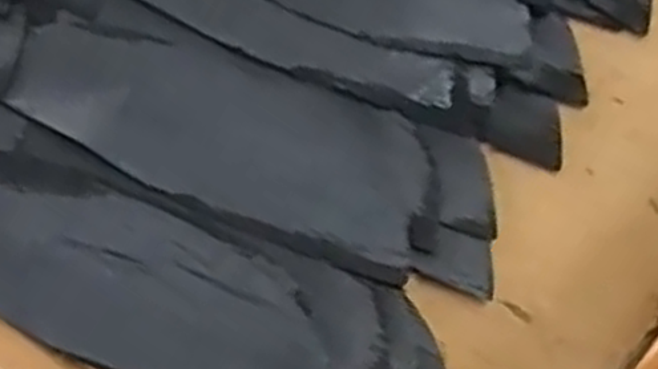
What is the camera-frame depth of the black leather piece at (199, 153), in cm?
29.0
